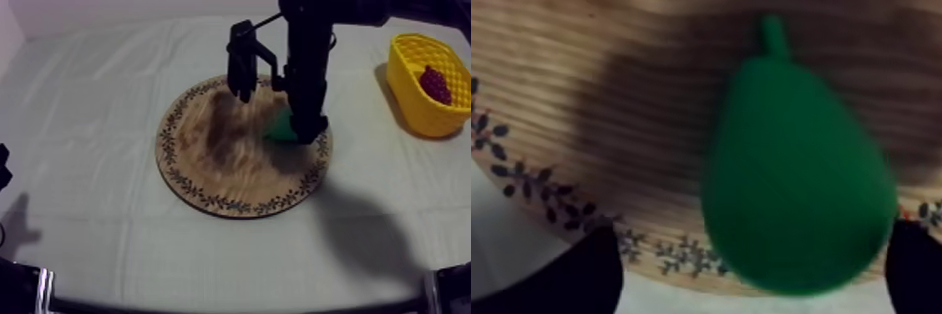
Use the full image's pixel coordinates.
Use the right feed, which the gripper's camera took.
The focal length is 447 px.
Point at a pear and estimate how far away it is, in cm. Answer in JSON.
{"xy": [792, 176], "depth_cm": 12.6}
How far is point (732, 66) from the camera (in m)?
0.159
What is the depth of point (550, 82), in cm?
15.5
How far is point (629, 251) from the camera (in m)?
0.182
